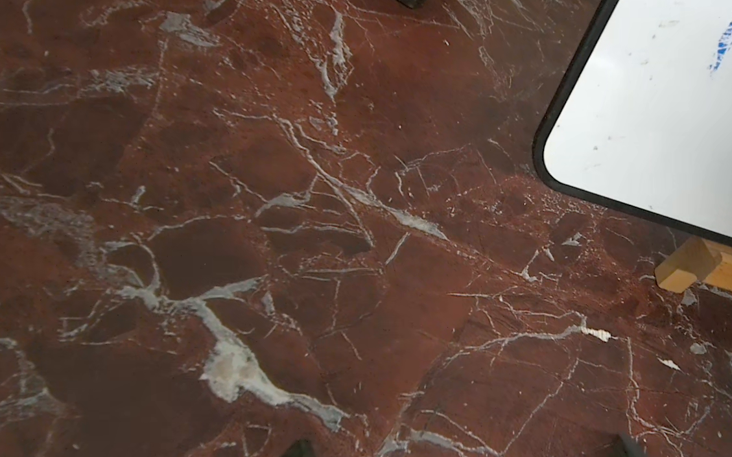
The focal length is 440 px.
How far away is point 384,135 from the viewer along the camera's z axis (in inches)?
10.67

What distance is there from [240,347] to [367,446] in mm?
72

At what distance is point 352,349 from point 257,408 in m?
0.046

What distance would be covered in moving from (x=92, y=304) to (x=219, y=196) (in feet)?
0.220

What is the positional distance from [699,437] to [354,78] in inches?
11.68

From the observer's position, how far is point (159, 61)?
267mm

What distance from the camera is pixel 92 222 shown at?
23.2 cm

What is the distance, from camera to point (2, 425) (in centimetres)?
20.2

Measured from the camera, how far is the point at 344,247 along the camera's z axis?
0.797 feet

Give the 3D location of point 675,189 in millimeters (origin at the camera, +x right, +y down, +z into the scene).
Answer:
(166, -19, 204)

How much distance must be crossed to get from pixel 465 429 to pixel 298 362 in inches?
3.45

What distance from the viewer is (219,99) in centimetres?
26.4

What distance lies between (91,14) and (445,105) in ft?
0.662

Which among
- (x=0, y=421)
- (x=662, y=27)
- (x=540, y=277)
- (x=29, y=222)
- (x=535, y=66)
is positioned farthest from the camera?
(x=535, y=66)

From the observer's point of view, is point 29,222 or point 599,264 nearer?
point 29,222

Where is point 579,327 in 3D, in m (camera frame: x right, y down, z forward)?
(0.128, 0.056, 0.244)

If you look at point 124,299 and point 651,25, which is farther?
point 124,299

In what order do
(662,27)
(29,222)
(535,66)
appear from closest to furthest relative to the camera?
(662,27)
(29,222)
(535,66)

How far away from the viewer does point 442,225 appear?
10.04 inches

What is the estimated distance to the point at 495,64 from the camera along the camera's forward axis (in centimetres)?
30.6

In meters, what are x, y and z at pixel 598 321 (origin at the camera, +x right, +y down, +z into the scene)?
(0.143, 0.054, 0.247)

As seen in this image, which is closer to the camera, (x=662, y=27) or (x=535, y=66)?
(x=662, y=27)

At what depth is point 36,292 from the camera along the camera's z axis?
22.0 cm
